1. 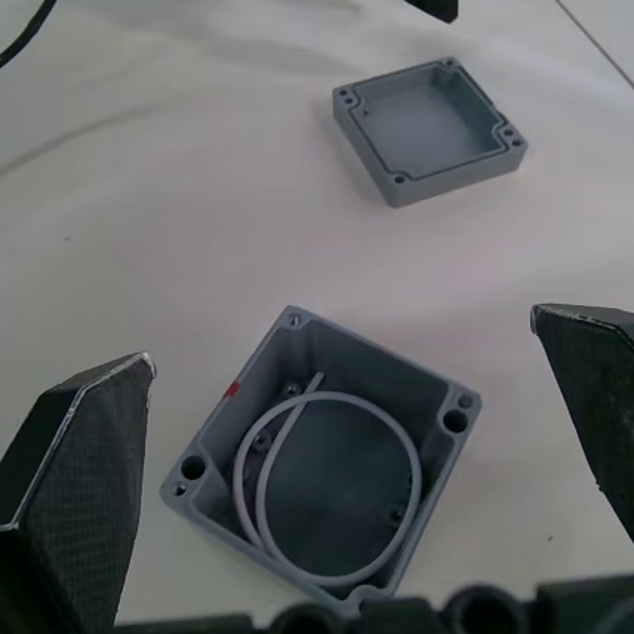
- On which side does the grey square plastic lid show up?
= right
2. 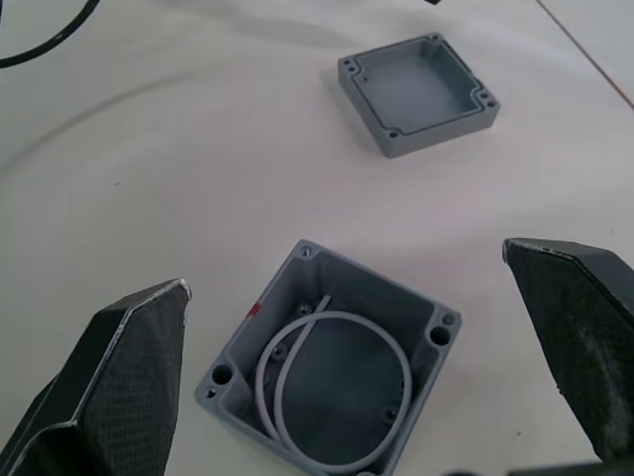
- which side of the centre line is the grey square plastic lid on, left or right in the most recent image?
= right
